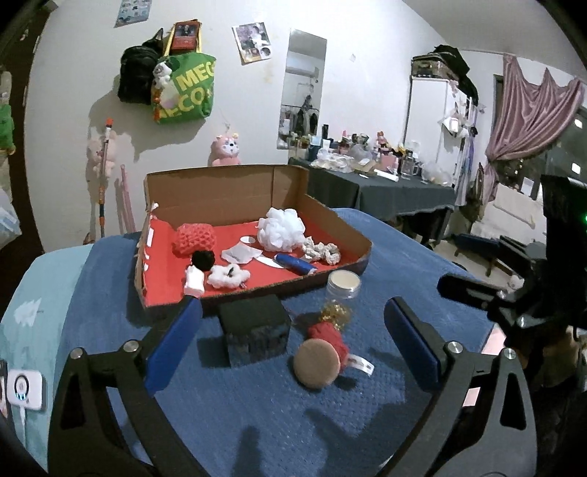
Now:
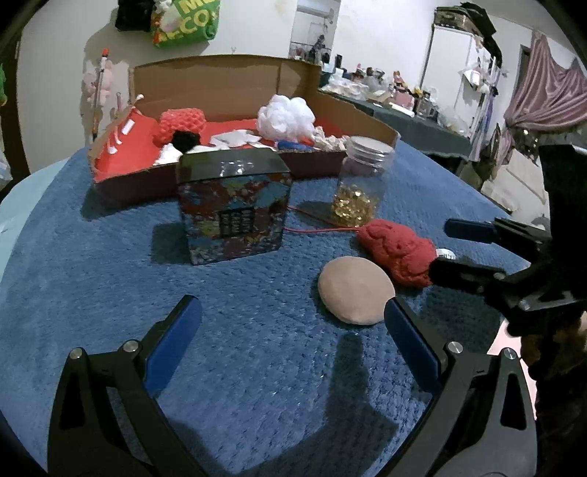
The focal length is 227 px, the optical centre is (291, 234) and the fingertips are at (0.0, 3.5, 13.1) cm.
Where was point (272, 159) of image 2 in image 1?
[277, 312]
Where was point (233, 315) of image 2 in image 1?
[260, 397]
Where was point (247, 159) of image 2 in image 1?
[262, 311]
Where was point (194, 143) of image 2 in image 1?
[211, 263]
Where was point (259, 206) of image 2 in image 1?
[272, 337]
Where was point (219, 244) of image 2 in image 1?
[248, 356]
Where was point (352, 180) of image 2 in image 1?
[334, 298]
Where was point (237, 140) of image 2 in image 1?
[244, 256]
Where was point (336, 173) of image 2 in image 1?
[323, 285]
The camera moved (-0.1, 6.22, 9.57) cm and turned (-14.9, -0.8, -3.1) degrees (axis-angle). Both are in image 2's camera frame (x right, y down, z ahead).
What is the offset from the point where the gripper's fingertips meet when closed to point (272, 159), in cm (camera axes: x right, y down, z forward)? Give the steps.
In image 1: (277, 312)
Lens distortion: too large to triangulate
Depth: about 13.9 cm
Right of the camera = (x - centre x) * depth / focal length = (272 - 291) * 13.9 / 227 = -1.2 cm
Down from the camera = (y - centre y) * depth / focal length = (159 - 234) * 13.9 / 227 = -4.6 cm
Offset = (right, down, depth) - fingertips = (-1.2, -4.6, 13.9) - (0.0, 3.5, 13.1) = (-1.2, -8.1, 0.8) cm
Between the fingers? no
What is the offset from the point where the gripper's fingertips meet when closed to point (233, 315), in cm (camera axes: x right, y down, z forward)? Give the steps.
In image 1: (260, 397)
Lens distortion: too large to triangulate
Depth: about 12.4 cm
Right of the camera: about -3.4 cm
Down from the camera: about 4.8 cm
Offset = (right, down, depth) - fingertips = (-3.4, 4.8, 12.4) - (0.0, 3.5, 13.1) = (-3.4, 1.3, -0.7) cm
Between the fingers? maybe
